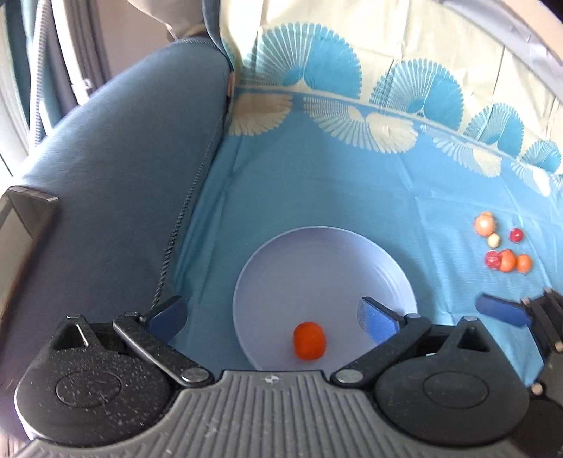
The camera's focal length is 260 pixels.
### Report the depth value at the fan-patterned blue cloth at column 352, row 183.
I'd say 15.9 in.

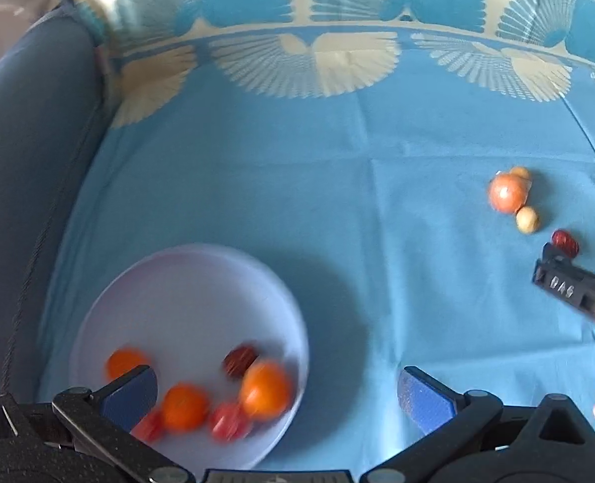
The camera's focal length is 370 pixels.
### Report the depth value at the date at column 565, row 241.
I'd say 11.3 in.

